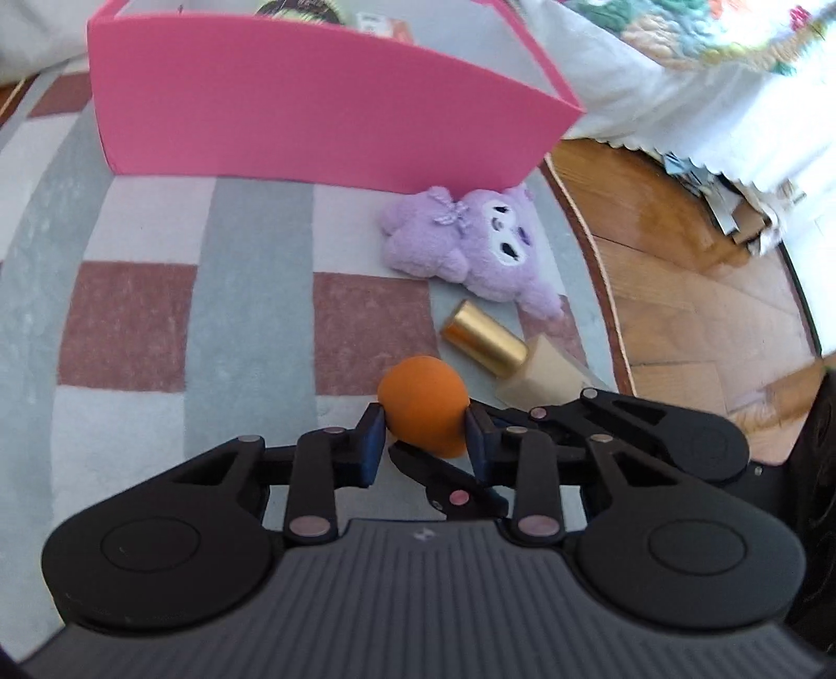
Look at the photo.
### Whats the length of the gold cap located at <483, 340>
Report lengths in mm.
It's about 45 millimetres long.

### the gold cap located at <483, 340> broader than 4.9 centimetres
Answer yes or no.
No.

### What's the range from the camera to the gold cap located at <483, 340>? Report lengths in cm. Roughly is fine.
Close to 19 centimetres.

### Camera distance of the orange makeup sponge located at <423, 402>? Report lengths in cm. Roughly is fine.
The depth is 14 centimetres.

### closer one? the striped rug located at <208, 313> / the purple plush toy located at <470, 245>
the striped rug

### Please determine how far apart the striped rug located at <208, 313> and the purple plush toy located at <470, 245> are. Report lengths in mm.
Looks like 142 millimetres.

